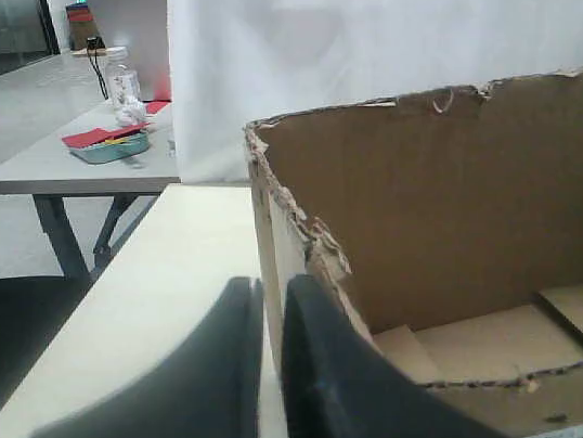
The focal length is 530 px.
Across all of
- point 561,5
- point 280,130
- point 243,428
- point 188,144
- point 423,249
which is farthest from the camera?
point 188,144

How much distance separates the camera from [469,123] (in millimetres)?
340

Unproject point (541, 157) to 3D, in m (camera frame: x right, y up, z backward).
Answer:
(0.168, 0.041, -0.365)

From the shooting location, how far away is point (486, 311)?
420 millimetres

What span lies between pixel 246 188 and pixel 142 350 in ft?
1.00

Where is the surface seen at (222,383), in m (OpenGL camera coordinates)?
(-0.009, -0.022, -0.071)

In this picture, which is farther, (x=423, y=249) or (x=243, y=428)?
(x=423, y=249)

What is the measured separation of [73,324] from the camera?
1.547ft

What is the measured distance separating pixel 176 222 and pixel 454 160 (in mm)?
368

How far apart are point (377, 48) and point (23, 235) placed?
71.09 inches

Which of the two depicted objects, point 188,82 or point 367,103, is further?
point 188,82

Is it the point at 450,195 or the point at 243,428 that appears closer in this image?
the point at 243,428

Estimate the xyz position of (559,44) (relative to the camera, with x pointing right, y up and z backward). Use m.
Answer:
(0.290, 0.189, -0.584)

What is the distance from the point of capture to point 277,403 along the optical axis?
0.329 feet

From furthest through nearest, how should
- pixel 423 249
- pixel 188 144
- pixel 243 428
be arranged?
pixel 188 144, pixel 423 249, pixel 243 428

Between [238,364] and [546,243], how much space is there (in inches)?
14.90

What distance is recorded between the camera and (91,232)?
1.04m

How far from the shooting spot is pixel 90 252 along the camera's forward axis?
1.06 meters

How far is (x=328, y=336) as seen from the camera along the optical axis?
0.09 meters

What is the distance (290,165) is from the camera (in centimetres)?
31.9

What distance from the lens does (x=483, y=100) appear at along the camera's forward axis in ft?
1.10

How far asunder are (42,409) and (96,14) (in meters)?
0.85
